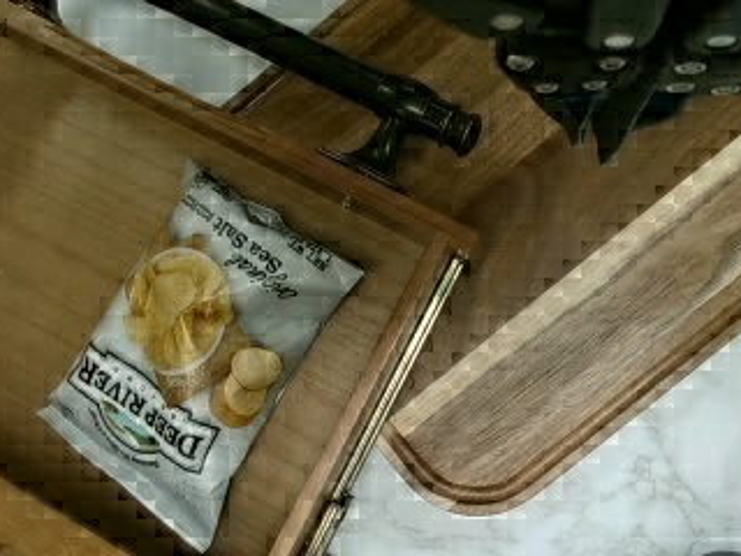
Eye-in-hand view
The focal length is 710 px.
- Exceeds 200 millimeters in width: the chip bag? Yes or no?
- No
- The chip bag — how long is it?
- It's 175 millimeters long.
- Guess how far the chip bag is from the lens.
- The depth is 389 millimeters.
